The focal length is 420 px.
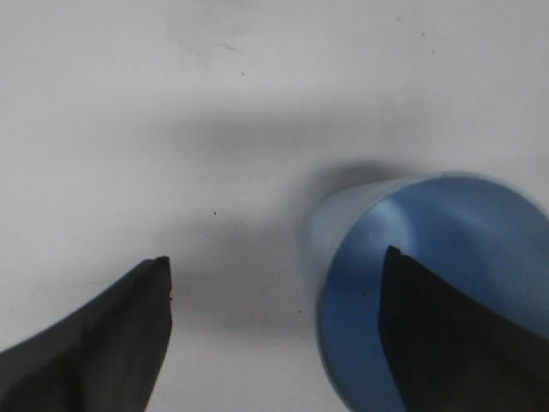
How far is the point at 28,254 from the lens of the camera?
179 mm

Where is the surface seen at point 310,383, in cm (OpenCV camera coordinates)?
(1.6, 9.1, 19.6)

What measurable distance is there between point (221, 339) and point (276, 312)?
0.027 metres

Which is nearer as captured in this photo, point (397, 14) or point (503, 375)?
point (503, 375)

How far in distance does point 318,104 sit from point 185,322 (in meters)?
0.114

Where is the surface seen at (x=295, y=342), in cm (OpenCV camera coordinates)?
(0.9, 7.2, 19.4)

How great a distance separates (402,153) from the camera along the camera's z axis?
0.194m

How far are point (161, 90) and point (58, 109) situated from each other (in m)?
0.043

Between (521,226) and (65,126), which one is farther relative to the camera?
(65,126)

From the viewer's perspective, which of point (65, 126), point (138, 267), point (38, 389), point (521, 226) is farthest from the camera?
point (65, 126)

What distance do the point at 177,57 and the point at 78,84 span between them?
0.140ft

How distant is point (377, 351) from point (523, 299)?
0.053 m

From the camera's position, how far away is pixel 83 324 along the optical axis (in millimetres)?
79

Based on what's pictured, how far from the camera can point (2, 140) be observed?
0.575 ft

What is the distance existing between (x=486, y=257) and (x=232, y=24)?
0.453ft

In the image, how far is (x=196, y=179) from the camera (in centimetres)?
18.5

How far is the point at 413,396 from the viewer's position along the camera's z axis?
0.097 m

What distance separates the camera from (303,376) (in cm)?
19.5

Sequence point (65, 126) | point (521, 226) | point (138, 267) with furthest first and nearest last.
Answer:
point (65, 126)
point (521, 226)
point (138, 267)

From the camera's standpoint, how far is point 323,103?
0.189 metres

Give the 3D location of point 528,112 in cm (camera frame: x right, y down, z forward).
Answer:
(11.9, -3.5, 19.9)

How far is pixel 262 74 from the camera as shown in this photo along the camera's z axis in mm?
186

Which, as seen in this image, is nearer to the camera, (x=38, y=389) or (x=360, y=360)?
(x=38, y=389)
